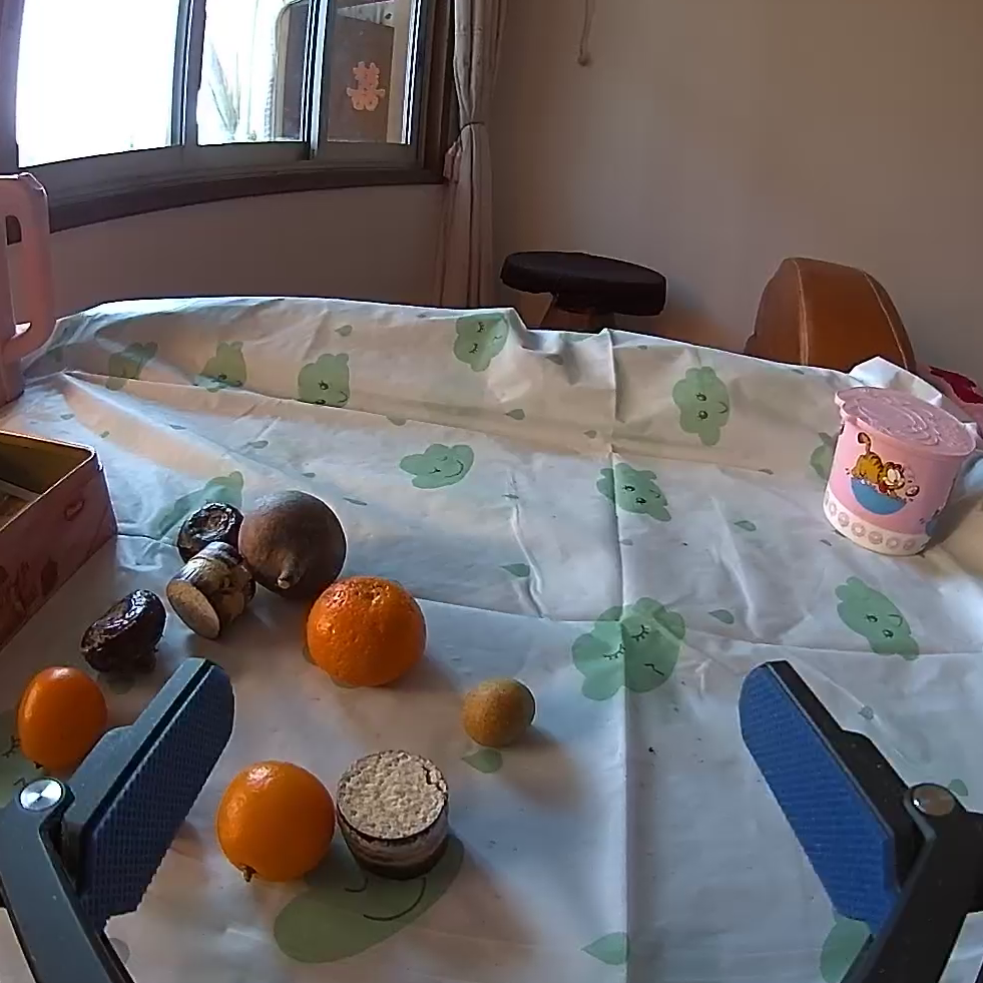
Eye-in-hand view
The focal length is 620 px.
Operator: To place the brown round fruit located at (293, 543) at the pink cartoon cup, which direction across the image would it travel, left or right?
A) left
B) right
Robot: B
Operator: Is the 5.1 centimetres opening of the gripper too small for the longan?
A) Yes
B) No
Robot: B
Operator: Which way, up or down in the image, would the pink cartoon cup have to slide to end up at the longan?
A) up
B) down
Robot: B
